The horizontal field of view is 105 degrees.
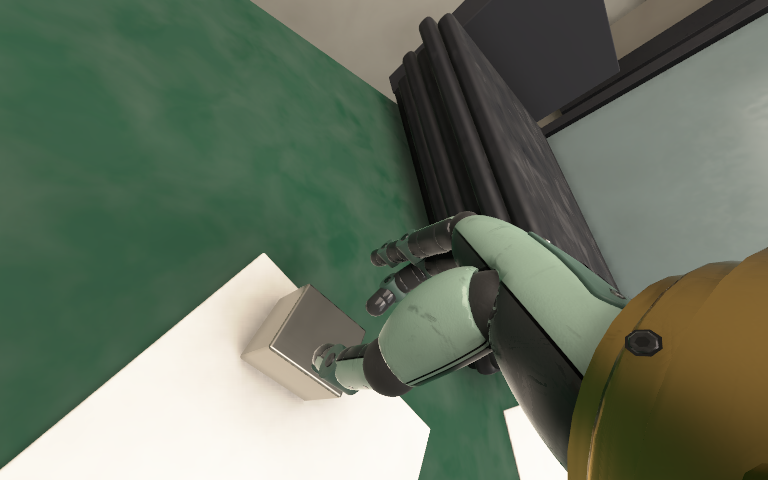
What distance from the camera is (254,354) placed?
171mm

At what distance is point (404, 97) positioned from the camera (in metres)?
0.457

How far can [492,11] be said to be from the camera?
415 millimetres

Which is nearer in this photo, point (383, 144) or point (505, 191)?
point (505, 191)

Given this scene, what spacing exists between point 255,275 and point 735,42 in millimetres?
1599

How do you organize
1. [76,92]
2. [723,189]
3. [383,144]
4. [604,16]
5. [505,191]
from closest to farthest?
[76,92]
[505,191]
[383,144]
[604,16]
[723,189]

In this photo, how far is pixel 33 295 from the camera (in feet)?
0.446

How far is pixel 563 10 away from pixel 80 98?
57.2 centimetres

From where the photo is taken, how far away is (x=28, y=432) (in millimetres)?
121

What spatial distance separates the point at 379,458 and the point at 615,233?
126.1 centimetres

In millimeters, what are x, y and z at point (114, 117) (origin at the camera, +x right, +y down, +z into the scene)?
(-172, -78, 188)

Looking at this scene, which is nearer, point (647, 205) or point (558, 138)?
point (647, 205)

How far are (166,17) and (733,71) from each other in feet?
5.053

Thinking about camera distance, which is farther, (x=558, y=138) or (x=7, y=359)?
(x=558, y=138)

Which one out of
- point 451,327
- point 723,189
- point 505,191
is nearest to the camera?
point 451,327

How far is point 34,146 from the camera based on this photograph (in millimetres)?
156

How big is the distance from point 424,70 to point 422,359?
0.440 meters

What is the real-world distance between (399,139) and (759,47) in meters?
1.322

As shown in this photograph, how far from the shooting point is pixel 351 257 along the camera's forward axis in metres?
0.290

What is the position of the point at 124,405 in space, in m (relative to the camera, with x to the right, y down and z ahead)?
(-0.124, 0.079, 0.141)

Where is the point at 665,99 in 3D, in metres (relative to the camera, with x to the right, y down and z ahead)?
(1.017, -0.508, 1.066)

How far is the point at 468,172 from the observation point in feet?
1.081

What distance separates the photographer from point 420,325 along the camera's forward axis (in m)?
0.079
